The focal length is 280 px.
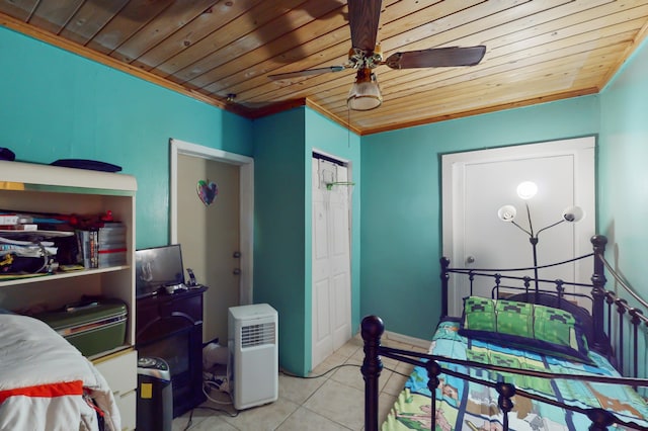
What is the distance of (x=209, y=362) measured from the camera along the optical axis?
253cm

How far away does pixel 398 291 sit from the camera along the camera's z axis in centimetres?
322

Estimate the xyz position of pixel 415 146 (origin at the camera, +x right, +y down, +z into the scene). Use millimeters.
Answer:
(1018, -770, 3135)

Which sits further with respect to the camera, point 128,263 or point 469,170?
point 469,170

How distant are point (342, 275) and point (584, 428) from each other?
2.16 metres

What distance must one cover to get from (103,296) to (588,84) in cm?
390

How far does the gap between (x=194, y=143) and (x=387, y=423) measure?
238 cm

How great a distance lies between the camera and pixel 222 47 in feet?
5.83

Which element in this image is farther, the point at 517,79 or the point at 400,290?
the point at 400,290

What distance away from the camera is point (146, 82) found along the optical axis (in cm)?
208

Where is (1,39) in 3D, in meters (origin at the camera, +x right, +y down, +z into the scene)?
(-1.71, -0.93, 1.50)

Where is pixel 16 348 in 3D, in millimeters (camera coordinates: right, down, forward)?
(-1054, 457, 968)

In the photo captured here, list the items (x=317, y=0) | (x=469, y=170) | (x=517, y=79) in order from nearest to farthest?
(x=317, y=0) < (x=517, y=79) < (x=469, y=170)

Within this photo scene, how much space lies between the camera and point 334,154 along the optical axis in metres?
3.00

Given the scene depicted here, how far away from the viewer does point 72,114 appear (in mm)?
1745

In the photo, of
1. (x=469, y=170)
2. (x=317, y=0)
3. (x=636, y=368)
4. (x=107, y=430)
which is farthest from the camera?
(x=469, y=170)

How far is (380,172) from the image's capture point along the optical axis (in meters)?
3.37

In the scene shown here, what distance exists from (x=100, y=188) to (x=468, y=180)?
9.86 ft

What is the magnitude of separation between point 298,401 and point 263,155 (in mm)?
2158

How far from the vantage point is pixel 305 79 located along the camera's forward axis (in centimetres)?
217

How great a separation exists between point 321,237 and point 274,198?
59 cm

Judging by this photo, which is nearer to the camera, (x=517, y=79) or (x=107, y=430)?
(x=107, y=430)

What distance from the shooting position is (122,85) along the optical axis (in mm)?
1951
